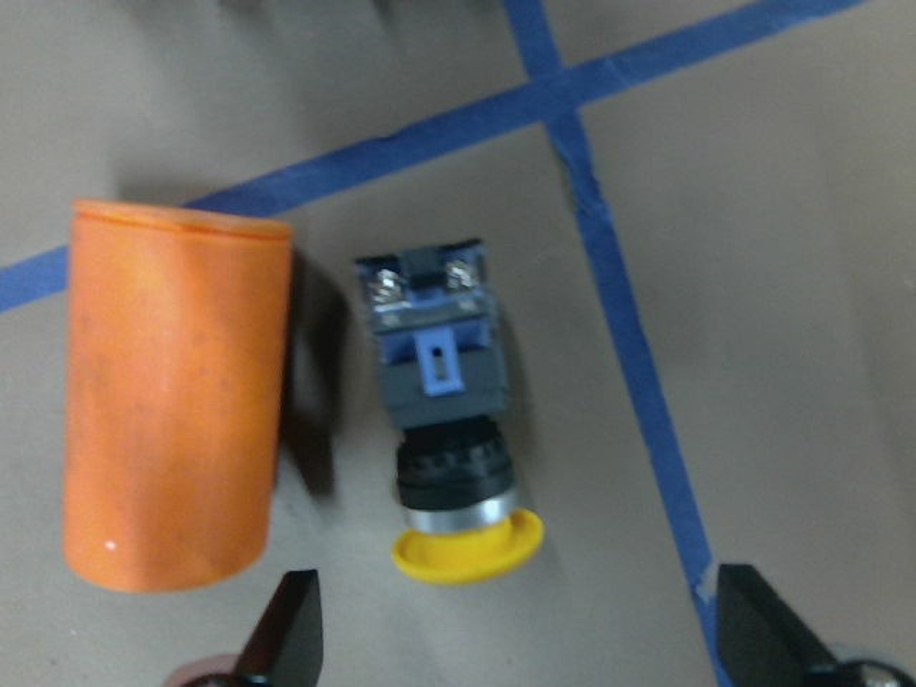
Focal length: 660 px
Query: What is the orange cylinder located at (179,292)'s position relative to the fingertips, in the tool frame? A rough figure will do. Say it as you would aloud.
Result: Left by seven centimetres, up by seven centimetres and back by two centimetres
